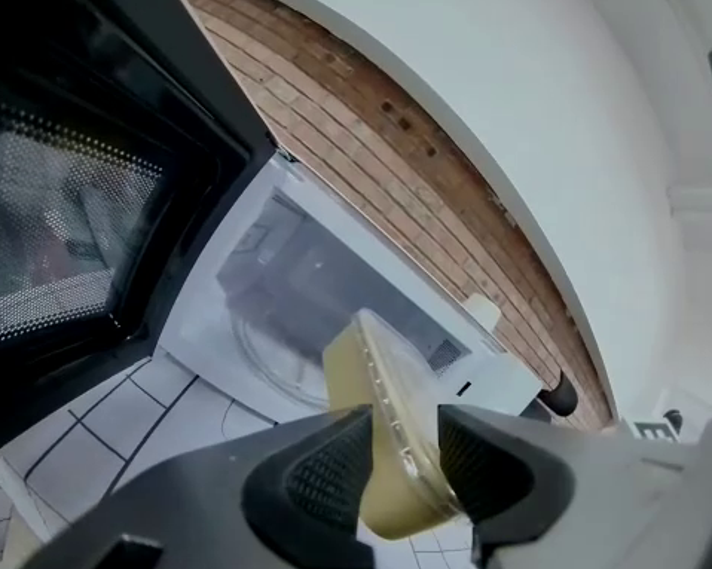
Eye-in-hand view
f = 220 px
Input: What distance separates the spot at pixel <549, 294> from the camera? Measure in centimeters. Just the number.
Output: 75.7
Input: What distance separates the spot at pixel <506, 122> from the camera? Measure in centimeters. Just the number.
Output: 47.6
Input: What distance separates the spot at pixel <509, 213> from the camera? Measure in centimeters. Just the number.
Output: 67.2
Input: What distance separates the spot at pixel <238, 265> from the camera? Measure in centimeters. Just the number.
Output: 35.2
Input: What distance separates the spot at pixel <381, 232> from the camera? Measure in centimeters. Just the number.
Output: 20.5
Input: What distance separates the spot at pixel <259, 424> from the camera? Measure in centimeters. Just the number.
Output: 23.5
